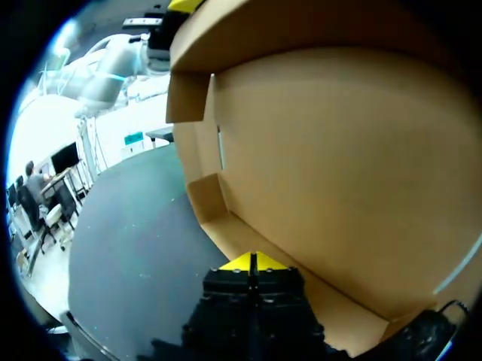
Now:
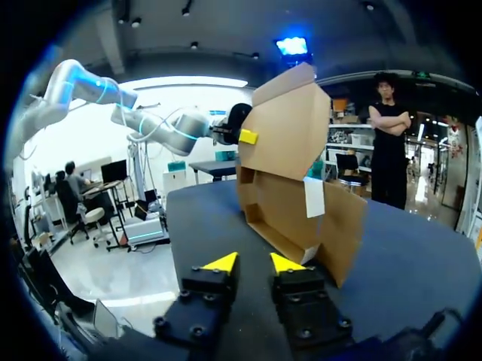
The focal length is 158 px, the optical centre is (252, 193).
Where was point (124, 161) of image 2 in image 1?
[74, 143]
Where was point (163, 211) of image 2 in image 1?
hidden
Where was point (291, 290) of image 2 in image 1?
on the gripper
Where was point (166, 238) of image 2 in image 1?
hidden
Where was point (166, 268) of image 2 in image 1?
hidden
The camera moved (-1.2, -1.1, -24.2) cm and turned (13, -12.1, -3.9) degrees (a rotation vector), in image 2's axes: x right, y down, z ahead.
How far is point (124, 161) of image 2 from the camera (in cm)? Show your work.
In image 1: (74, 143)
Lens distortion: too large to triangulate
Depth: about 137.8 cm
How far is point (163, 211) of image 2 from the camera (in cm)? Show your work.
In image 1: hidden, so can't triangulate
Depth: about 160.2 cm
